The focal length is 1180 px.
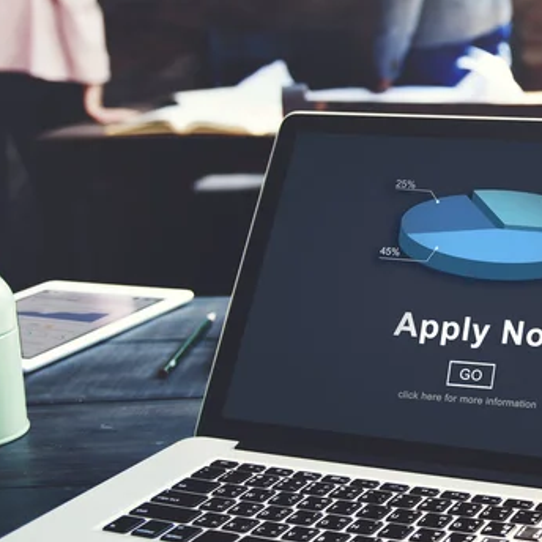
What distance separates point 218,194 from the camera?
332cm

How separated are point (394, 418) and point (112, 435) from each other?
0.78ft

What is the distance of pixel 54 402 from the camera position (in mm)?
991

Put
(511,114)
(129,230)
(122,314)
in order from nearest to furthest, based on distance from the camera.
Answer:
(122,314) → (511,114) → (129,230)

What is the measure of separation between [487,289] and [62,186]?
10.1ft

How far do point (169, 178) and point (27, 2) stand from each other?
1.72 metres

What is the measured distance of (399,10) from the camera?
4.61 m

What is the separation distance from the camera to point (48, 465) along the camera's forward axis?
0.83 meters

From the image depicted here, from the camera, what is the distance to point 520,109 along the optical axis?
6.29ft

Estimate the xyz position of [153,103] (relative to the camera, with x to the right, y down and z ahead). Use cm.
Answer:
(-48, -68, 480)

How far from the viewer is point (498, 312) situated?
0.78 metres

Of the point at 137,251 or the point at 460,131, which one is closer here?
the point at 460,131

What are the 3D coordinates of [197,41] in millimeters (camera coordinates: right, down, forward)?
(-297, -930, 4773)

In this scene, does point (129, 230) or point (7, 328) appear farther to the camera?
point (129, 230)

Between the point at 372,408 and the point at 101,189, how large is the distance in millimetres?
2847

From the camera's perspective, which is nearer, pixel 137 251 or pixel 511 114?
pixel 511 114

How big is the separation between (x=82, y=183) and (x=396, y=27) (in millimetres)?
1614

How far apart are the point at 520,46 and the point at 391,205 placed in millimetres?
3990

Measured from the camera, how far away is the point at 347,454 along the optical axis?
76cm

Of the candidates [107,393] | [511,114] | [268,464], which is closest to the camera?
[268,464]

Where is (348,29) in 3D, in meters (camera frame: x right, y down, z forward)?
(0.31, -0.97, 4.68)

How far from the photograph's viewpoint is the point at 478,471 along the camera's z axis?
72 centimetres

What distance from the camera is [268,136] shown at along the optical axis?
10.2ft
